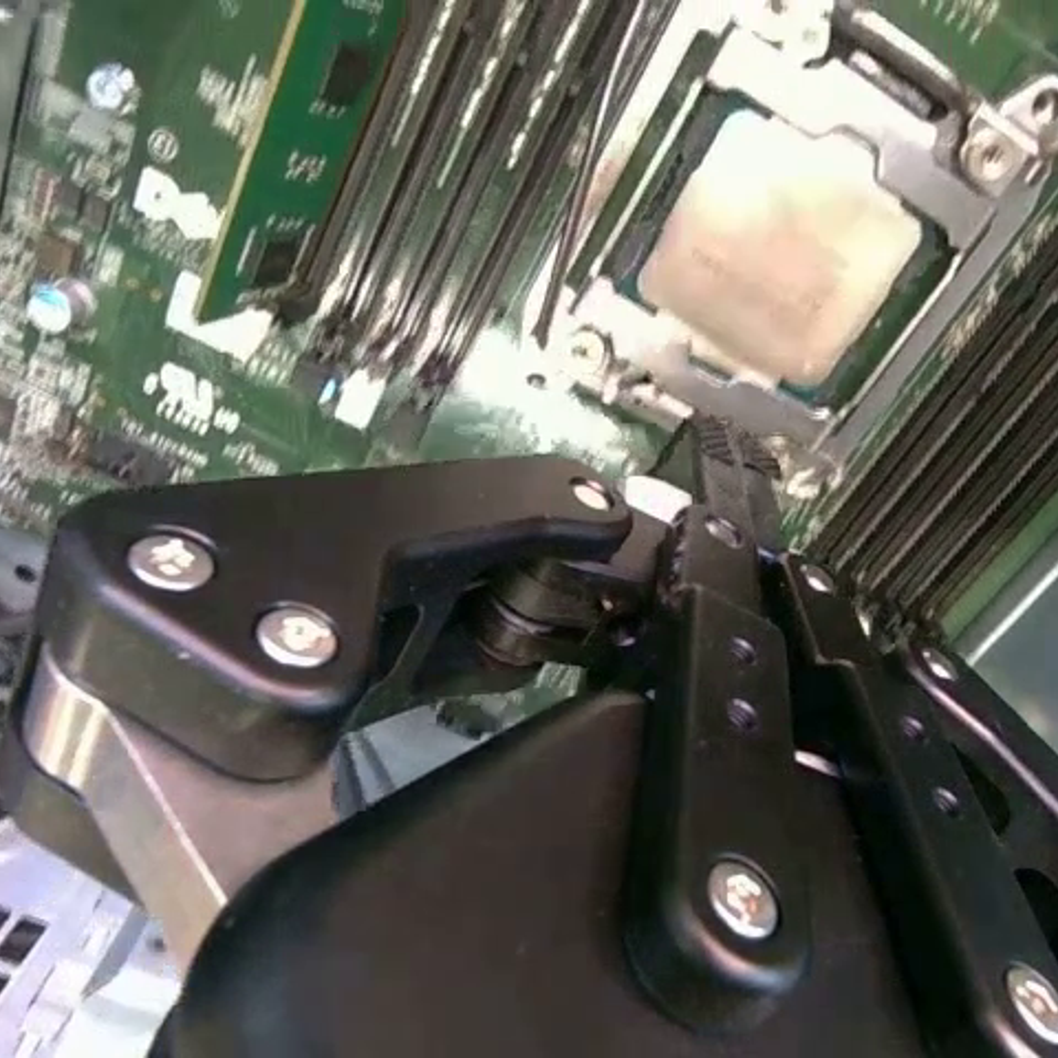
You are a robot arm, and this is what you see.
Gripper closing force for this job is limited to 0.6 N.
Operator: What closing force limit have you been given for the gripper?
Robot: 0.6 N
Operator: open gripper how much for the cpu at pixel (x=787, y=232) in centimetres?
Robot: Around 4.3 centimeters across.
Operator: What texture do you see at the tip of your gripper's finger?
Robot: The black fingertip has a ridged texture.
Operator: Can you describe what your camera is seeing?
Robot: My black gripper is in front of a green circuit board with a processor in a metal socket frame and rows of dark memory slots on either side of it.
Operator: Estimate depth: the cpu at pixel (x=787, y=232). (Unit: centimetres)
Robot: It's 16.2 centimeters away.
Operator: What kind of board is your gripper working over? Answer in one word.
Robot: Motherboard
